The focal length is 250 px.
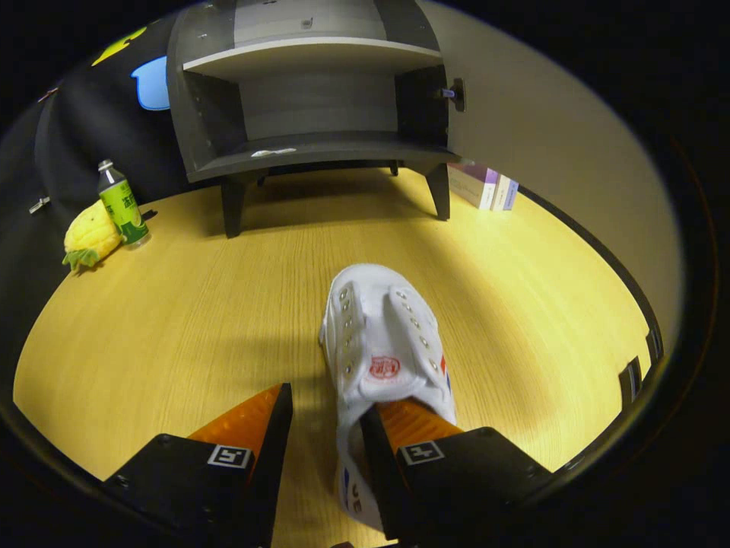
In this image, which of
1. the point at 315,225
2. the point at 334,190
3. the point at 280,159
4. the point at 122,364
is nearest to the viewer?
the point at 122,364

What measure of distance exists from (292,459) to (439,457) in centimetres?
11.2

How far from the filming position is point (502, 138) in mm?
186

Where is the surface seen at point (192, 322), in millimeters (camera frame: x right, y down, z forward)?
(-173, 56, 204)

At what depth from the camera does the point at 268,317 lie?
21.3 cm

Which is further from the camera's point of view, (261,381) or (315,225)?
(315,225)

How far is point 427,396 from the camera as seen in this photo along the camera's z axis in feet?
0.368

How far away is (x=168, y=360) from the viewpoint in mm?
165

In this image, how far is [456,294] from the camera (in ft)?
0.785

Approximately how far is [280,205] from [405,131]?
0.308 m

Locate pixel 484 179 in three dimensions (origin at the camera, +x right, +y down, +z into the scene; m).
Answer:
(0.223, -0.194, 0.384)

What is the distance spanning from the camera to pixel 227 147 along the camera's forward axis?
0.334 metres

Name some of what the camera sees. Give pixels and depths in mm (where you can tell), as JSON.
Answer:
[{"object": "white shoe", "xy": [385, 342]}, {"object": "wooden table", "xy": [188, 320], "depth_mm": 206}, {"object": "plush pineapple", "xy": [90, 240]}, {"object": "green-labelled bottle", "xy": [122, 204], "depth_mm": 257}, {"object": "shoe cabinet", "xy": [317, 106], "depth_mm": 422}]

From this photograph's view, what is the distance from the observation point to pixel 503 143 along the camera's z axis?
0.188 metres

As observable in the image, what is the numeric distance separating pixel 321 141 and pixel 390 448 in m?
0.410

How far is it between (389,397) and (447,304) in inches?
5.54

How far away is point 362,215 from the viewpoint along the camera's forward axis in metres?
0.374

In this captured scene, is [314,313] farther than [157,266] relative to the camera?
No
